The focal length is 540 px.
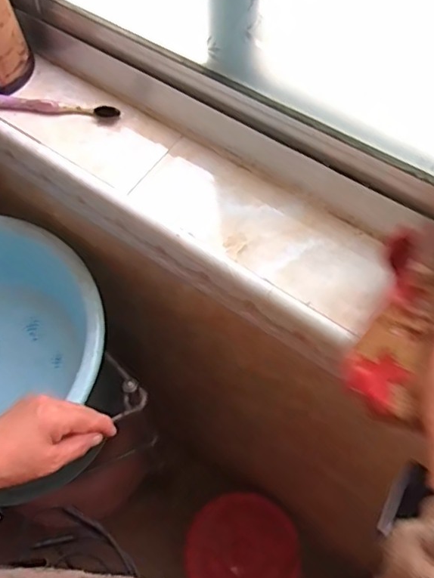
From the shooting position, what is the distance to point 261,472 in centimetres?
110.0

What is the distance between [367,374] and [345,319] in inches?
2.54

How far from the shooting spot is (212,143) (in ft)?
1.985

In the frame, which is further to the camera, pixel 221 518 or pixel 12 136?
pixel 221 518

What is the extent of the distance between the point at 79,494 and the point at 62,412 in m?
0.550

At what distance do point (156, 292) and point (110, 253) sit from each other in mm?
82

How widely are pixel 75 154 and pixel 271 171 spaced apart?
0.229m

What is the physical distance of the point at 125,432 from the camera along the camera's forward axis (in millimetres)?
974

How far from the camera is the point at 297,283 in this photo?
54.1cm

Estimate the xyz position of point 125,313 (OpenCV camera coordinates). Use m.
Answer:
(-0.151, 0.040, 0.900)

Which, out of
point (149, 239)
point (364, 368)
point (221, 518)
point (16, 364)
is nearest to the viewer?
point (364, 368)

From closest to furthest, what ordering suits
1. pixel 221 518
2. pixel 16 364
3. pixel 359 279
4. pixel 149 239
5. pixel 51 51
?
pixel 359 279
pixel 149 239
pixel 51 51
pixel 16 364
pixel 221 518

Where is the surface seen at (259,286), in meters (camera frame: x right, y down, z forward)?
(0.042, -0.002, 0.532)

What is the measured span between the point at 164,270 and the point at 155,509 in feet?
2.972

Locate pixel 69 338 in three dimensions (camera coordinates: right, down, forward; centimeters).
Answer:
(-22.3, 7.5, 82.1)

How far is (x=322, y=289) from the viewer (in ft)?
1.762

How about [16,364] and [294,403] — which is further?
[16,364]

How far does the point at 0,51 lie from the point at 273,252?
1.242 ft

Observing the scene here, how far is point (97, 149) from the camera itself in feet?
2.034

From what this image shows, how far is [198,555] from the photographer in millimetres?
1091

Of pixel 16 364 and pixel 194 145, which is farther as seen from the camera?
pixel 16 364

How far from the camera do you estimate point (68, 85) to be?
2.126 ft

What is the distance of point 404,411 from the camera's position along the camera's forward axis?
48.0 cm
